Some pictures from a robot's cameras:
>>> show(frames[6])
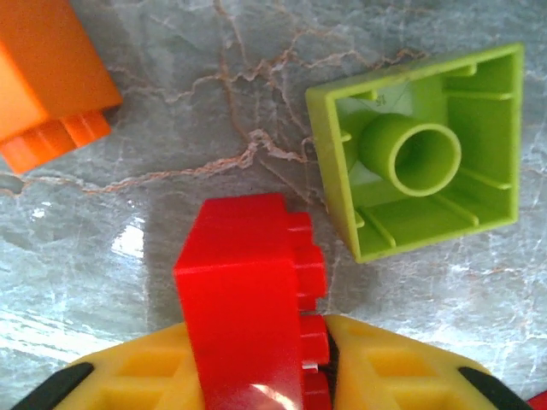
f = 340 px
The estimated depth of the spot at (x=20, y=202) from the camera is 7.7cm.
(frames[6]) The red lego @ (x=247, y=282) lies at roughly 5.4cm from the camera.
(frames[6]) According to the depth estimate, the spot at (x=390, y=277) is 9.3cm from the camera.
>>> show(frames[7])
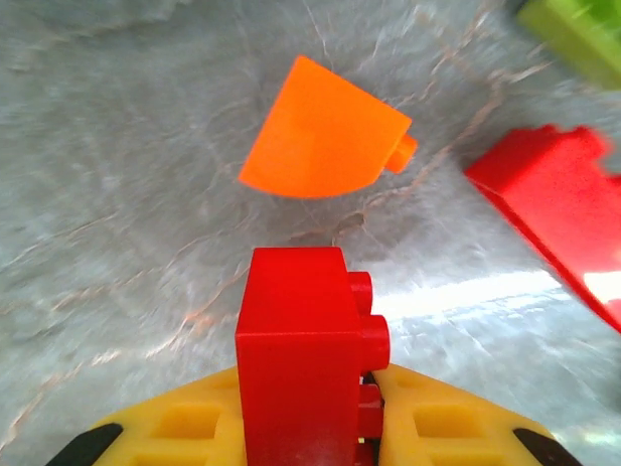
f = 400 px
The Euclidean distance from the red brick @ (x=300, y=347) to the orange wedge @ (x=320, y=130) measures 5.1cm.
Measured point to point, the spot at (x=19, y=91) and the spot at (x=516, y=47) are 15.1cm apart.
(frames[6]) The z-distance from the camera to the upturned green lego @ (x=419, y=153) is 6.9cm.
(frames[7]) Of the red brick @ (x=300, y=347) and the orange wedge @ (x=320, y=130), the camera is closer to the red brick.
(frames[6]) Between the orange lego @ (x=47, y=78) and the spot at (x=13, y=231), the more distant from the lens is the spot at (x=13, y=231).
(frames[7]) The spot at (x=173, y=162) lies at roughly 12.7cm from the camera.
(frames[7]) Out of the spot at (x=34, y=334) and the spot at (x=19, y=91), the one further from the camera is the spot at (x=34, y=334).
